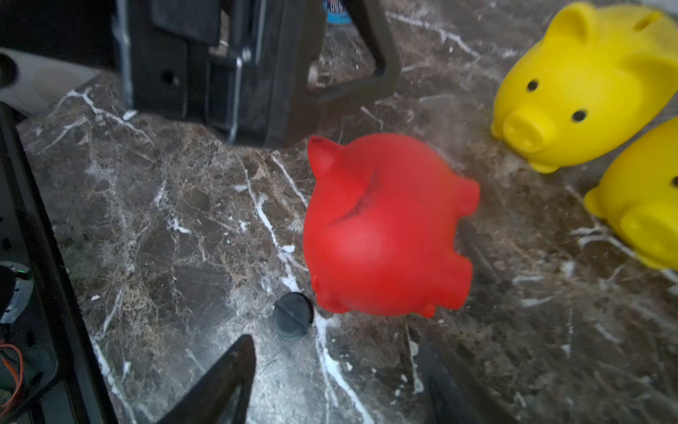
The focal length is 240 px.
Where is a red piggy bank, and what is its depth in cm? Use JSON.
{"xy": [389, 199], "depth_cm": 12.3}
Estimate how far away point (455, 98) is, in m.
0.28
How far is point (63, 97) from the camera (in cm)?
34.4
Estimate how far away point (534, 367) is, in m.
0.17
